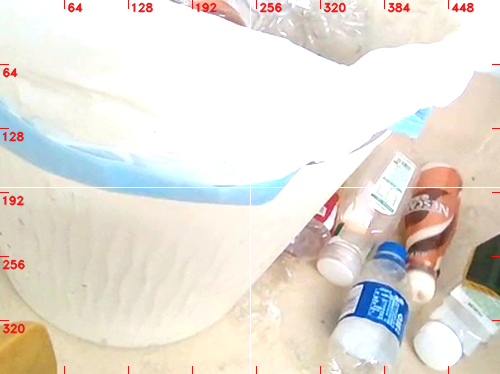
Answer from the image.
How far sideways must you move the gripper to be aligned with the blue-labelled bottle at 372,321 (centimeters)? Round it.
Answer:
7 right
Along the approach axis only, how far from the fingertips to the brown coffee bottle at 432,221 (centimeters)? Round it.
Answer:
34
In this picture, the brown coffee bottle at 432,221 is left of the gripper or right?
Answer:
right
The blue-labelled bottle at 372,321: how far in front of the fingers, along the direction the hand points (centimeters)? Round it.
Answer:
23
